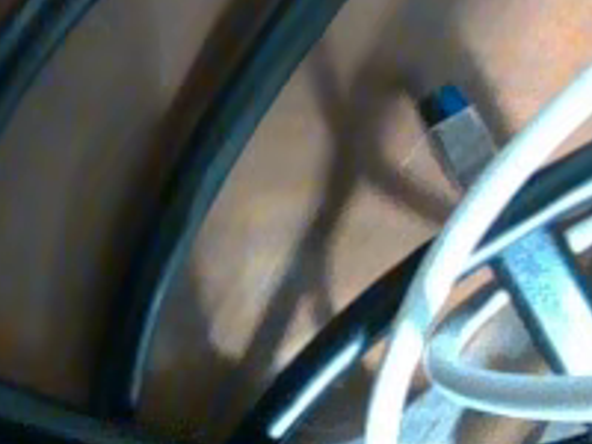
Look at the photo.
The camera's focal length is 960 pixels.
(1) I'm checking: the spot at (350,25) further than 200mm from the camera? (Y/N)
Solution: N
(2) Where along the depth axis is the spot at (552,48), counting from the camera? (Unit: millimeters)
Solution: The depth is 112mm.
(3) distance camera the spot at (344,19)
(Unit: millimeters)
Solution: Around 93mm.
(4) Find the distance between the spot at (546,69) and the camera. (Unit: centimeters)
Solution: Approximately 11.2cm.
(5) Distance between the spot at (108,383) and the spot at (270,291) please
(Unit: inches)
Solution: My estimate is 0.8in.
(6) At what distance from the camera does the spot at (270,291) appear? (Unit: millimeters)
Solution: 100mm or so.
